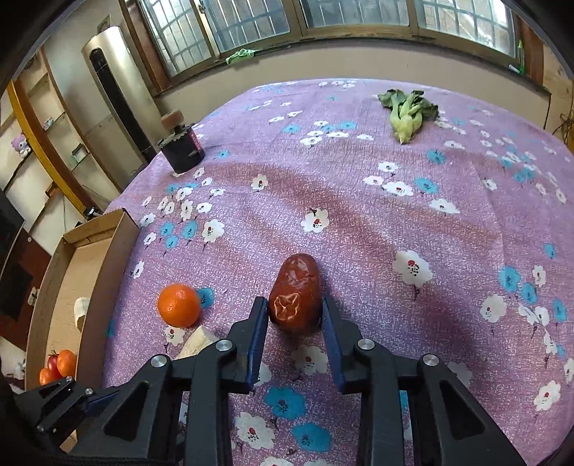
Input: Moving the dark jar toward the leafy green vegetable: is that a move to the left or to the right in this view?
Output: right
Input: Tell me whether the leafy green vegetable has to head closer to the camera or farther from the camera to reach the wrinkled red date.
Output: closer
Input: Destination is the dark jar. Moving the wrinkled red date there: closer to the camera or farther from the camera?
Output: farther
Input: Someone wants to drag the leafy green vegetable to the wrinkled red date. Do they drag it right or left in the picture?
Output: left
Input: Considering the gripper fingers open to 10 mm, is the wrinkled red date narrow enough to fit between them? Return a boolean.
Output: False
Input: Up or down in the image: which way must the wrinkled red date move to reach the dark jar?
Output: up
